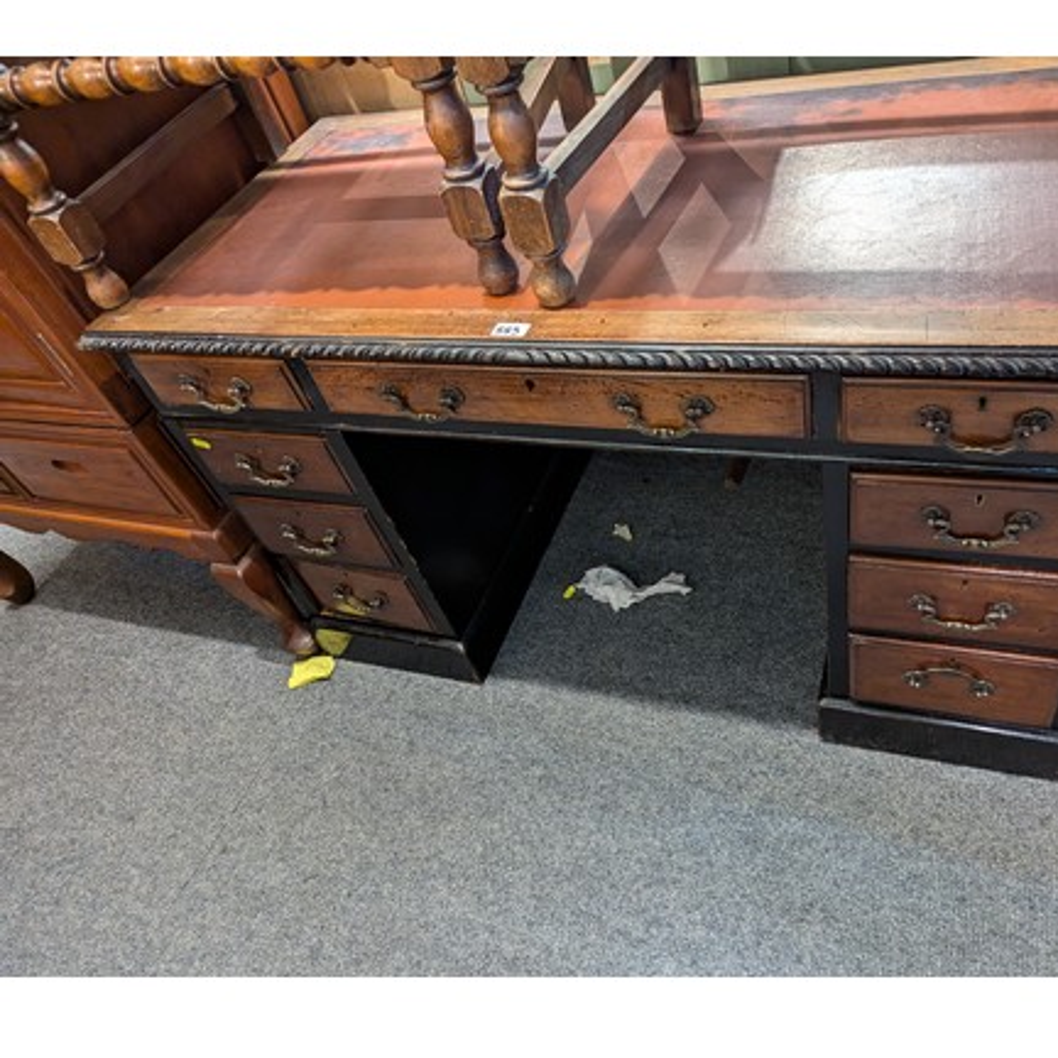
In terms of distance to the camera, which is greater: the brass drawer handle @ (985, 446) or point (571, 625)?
point (571, 625)
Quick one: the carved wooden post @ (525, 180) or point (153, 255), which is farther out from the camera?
point (153, 255)
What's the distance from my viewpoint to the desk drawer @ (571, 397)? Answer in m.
roughly 1.48 m
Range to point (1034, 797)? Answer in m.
roughly 1.75 m
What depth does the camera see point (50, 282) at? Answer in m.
roughly 1.65 m
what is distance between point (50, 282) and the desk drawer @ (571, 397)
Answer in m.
roughly 0.72 m
